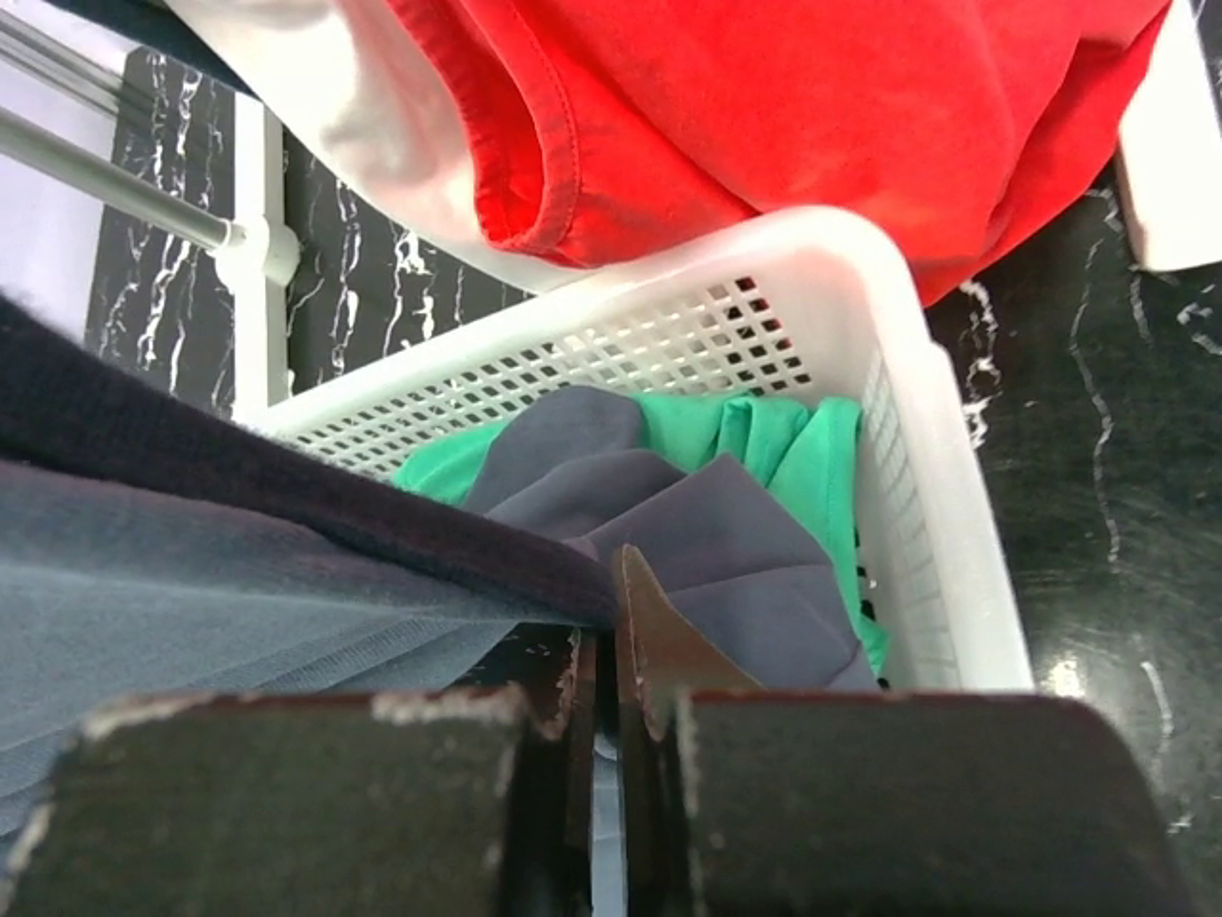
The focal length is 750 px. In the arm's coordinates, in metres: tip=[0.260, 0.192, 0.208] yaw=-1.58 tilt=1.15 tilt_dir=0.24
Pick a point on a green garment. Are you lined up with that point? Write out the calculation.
Green garment: pixel (799, 449)
Where the gripper would land if lowered vertically: (840, 600)
Gap right in the picture ≈ -0.003 m
Gap up in the picture ≈ 0.057 m
Picture right, in the arm's axes = (cos(yaw), sin(yaw)) = (cos(-1.58), sin(-1.58)) = (-0.009, -1.000)
Picture up, in the arm's axes = (-sin(yaw), cos(yaw)) = (1.000, -0.009)
Move = gap right × picture right + gap up × picture up = -0.003 × (-0.009, -1.000) + 0.057 × (1.000, -0.009) = (0.057, 0.002) m
New position = tip + move = (0.260, 0.192) + (0.057, 0.002) = (0.317, 0.194) m
Distance to move = √(0.057² + 0.002²) = 0.057 m
Lined up (within 0.02 m)? 0.057 ≥ 0.02, so no
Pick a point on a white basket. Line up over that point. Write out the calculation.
White basket: pixel (791, 304)
Where the gripper would land if lowered vertically: (840, 600)
Gap right in the picture ≈ 0.006 m (measured parallel to the ground, though from here the point appears left of the landing spot)
Gap up in the picture ≈ 0.105 m
Picture right, in the arm's axes = (cos(yaw), sin(yaw)) = (cos(-1.58), sin(-1.58)) = (-0.009, -1.000)
Picture up, in the arm's axes = (-sin(yaw), cos(yaw)) = (1.000, -0.009)
Move = gap right × picture right + gap up × picture up = 0.006 × (-0.009, -1.000) + 0.105 × (1.000, -0.009) = (0.105, -0.007) m
New position = tip + move = (0.260, 0.192) + (0.105, -0.007) = (0.365, 0.185) m
Distance to move = √(0.105² + (-0.007)²) = 0.105 m
Already lined up (within 0.02 m)? 0.105 ≥ 0.02, so no
